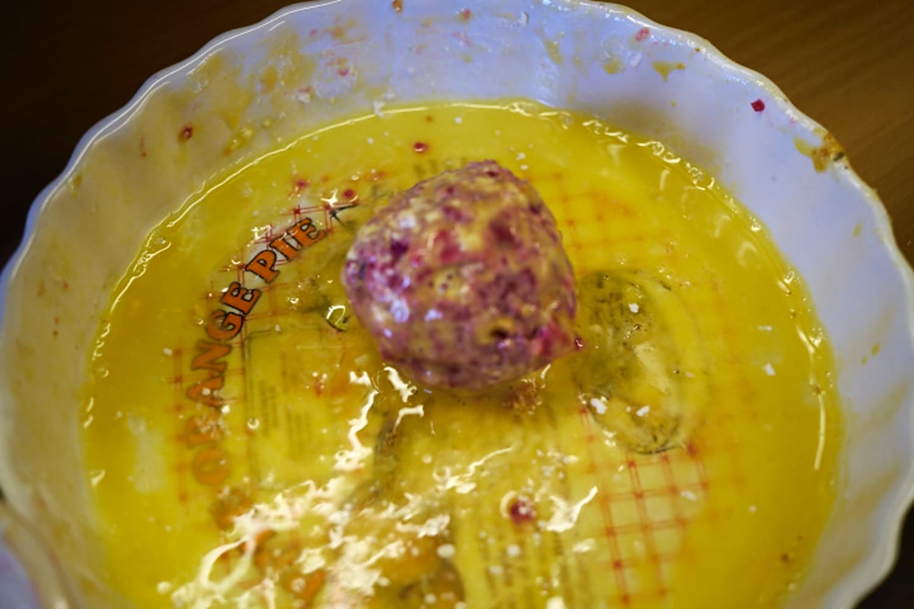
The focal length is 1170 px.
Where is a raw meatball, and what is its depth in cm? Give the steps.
Location: (464, 279)
Edges: (359, 230), (573, 330)
Size in pixels = sqrt((573 - 359)**2 + (330 - 230)**2) = 236 px
Physical size ~ 5.5 cm
Depth = focal length * physical size / size in pixels = 1170 * 5.5 / 236 = 27.3 cm
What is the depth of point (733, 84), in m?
0.328
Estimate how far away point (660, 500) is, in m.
0.294
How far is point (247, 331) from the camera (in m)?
0.321
